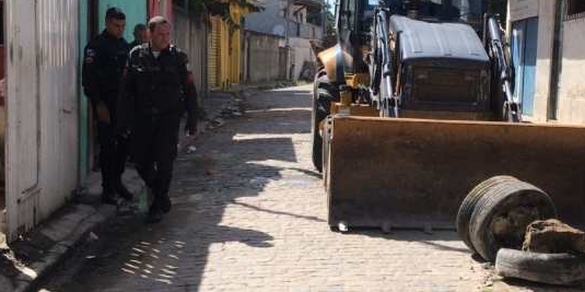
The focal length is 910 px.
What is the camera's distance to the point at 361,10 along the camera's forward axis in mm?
10268

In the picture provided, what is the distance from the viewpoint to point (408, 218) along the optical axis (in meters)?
7.82

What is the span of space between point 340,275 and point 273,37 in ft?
140

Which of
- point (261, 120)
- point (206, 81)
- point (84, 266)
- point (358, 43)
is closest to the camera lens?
point (84, 266)

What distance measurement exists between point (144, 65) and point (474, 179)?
307 cm

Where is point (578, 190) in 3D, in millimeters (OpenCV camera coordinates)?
(2504, 390, 7741)

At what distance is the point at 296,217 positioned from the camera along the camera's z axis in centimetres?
847

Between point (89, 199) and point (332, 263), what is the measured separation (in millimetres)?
3277

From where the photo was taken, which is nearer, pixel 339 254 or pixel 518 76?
pixel 339 254

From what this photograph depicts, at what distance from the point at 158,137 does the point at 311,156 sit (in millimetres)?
5056

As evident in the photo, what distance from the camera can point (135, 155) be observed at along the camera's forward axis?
334 inches

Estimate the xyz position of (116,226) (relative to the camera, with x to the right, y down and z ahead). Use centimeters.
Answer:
(-158, 73, 836)

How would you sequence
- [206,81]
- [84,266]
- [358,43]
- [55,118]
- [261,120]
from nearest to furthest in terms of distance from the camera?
1. [84,266]
2. [55,118]
3. [358,43]
4. [261,120]
5. [206,81]

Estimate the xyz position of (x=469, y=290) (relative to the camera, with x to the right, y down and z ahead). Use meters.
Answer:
(1.17, 0.96, 5.92)

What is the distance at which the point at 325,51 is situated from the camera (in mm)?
11793

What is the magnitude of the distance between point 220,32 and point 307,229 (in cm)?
2743

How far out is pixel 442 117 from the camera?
28.4 ft

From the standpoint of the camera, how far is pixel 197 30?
2637cm

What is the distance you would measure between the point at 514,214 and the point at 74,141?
4.56m

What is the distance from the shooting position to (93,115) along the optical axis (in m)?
10.1

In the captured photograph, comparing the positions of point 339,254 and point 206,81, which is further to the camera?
point 206,81

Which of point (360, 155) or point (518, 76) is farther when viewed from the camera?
point (518, 76)

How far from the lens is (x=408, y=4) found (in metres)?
9.81
